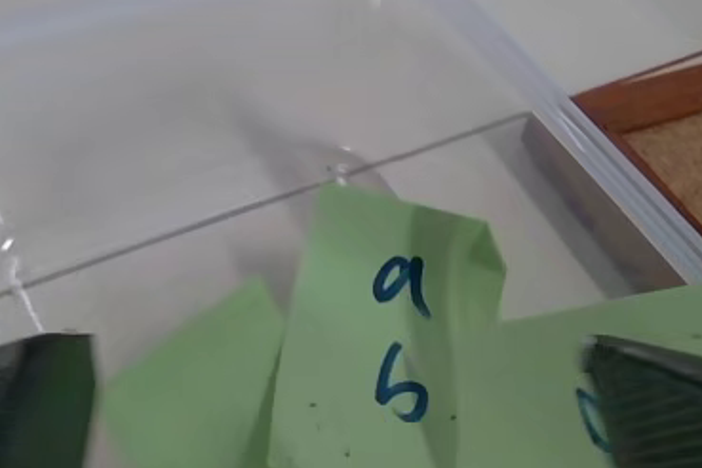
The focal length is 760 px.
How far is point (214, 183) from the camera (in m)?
0.23
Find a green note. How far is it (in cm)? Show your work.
Position in the image: (400, 276)
Endpoints: (288, 325), (453, 364)
Size in pixels = sqrt((453 - 288)^2 + (364 - 325)^2) = 170 px
True size: about 4.1 cm
Distance = focal length * true size / size in pixels = 760 * 4.1 / 170 = 18.3 cm
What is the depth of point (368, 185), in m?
0.22
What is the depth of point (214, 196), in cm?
22.4
